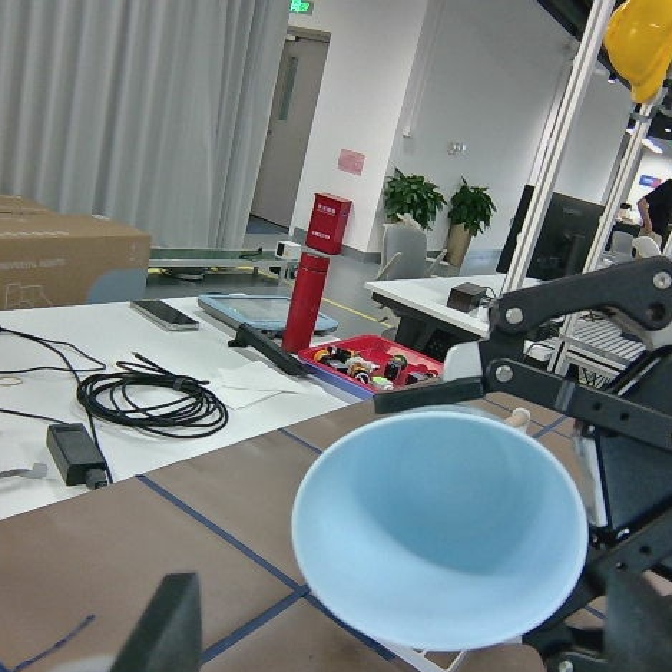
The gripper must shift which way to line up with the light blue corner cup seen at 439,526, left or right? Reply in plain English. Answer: The light blue corner cup seen at 439,526 lies to the gripper's right.
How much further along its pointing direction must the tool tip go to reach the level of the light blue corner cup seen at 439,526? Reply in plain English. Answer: The along-axis distance from the fingertips to the light blue corner cup seen at 439,526 works out to 0.073 m.
